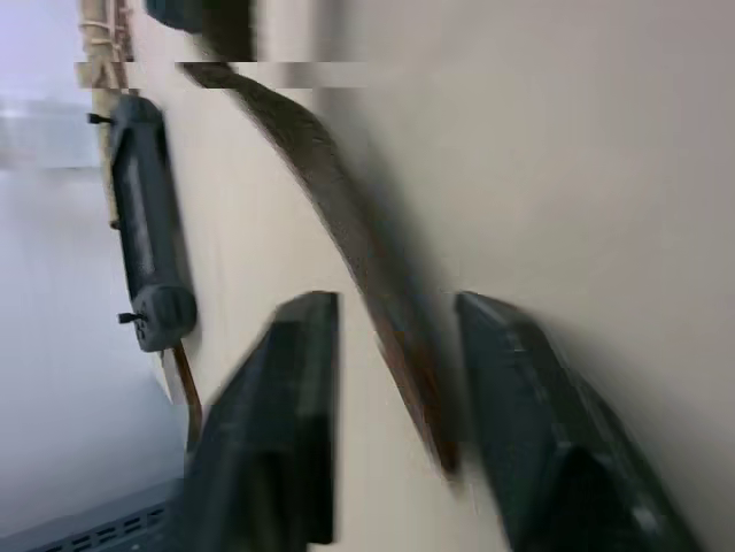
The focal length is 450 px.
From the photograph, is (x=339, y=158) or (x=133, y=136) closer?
(x=339, y=158)

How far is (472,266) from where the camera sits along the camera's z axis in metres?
0.100

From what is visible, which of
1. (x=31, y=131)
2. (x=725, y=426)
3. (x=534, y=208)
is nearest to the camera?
(x=725, y=426)

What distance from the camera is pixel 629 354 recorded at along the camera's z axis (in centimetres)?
7.4

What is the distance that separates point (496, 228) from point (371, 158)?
0.148 ft

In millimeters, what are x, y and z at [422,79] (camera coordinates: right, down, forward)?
(13, -46, 106)

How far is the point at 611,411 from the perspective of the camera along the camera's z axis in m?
0.075

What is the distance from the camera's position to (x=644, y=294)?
71 millimetres

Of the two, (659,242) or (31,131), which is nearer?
(659,242)

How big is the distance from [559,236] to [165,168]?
1.207ft

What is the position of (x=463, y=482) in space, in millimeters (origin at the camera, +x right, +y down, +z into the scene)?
(21, 45, 98)

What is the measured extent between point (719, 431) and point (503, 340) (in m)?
0.033

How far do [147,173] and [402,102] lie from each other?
312 mm

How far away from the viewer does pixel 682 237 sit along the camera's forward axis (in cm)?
6.6

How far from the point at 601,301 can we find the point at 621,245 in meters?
0.010

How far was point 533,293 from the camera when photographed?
8.8 centimetres

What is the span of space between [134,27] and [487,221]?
0.483 m

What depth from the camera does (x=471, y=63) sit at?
9.3 centimetres

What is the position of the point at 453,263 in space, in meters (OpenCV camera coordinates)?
(0.020, -0.003, 0.105)

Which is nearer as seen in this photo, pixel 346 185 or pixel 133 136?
pixel 346 185

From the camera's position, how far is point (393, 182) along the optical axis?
0.390ft

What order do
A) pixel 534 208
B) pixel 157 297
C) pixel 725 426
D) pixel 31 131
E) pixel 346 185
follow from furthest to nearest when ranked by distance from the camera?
1. pixel 31 131
2. pixel 157 297
3. pixel 346 185
4. pixel 534 208
5. pixel 725 426

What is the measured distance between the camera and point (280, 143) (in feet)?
0.377
